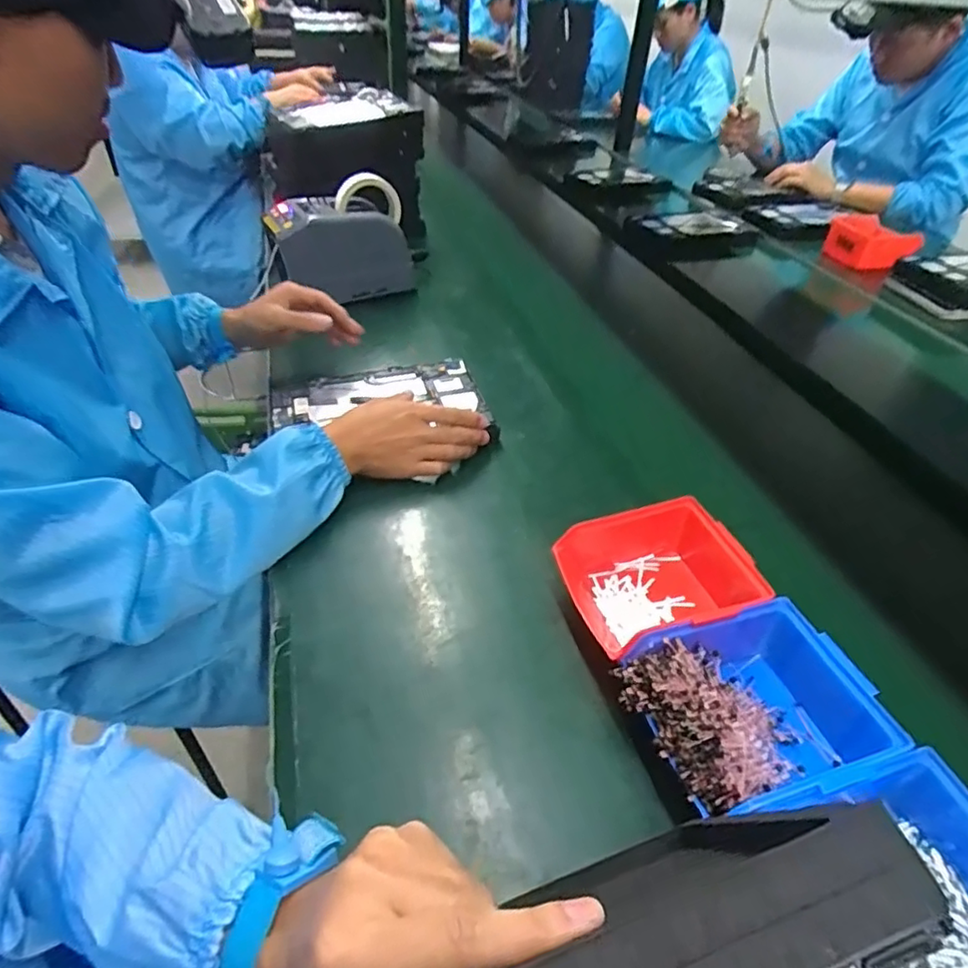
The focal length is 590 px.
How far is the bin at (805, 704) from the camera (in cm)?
40.7
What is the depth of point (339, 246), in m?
0.88
